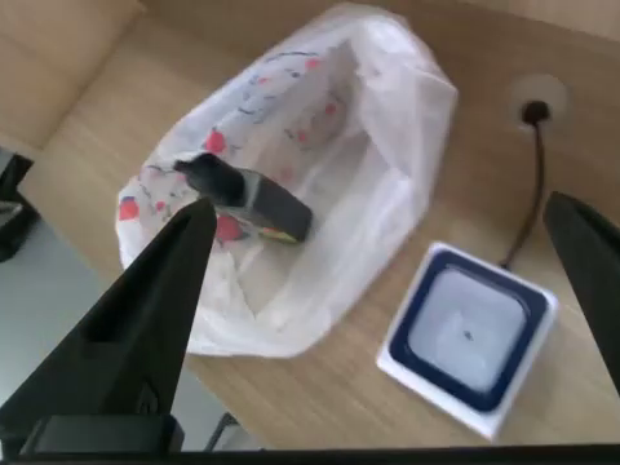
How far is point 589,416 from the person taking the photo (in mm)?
286

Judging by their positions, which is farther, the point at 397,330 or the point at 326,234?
the point at 326,234

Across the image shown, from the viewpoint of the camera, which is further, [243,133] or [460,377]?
[243,133]

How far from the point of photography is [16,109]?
630 mm

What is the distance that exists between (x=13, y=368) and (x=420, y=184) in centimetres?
179.2

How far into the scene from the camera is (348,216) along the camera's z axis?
39.8 centimetres

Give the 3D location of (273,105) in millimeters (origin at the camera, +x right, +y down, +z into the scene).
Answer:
(-33, -116, 389)

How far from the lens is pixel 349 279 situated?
0.339 m

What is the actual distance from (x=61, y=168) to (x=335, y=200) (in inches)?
16.97

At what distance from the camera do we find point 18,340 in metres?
1.631

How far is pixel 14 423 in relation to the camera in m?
0.066

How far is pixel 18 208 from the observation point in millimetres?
1686

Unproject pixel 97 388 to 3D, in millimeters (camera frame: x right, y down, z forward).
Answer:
(-34, 25, 70)

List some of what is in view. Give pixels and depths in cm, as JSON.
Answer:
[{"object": "bag", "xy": [319, 142], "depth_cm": 44.7}]

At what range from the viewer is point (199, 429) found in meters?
1.258

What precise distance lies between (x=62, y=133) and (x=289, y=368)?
0.507 meters

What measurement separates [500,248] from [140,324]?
32.5cm

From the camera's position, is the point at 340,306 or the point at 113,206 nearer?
the point at 340,306
